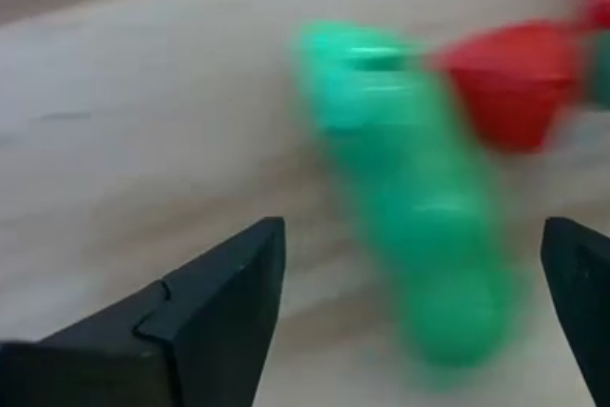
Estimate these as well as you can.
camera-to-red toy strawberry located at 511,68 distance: 11.0 centimetres
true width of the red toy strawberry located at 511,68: 2.8 centimetres
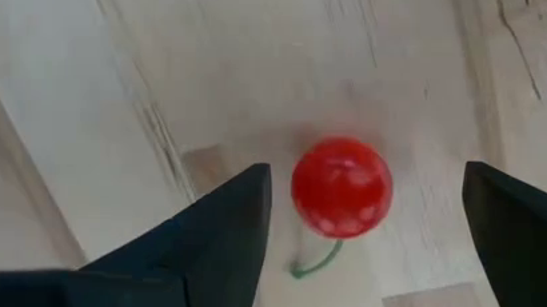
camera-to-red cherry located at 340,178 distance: 10.4 centimetres
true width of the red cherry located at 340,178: 2.5 centimetres
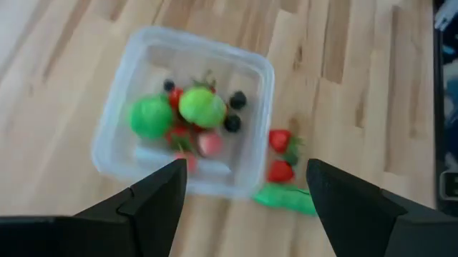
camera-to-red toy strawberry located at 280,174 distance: 29.8 centimetres
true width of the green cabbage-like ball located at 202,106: 5.7 centimetres
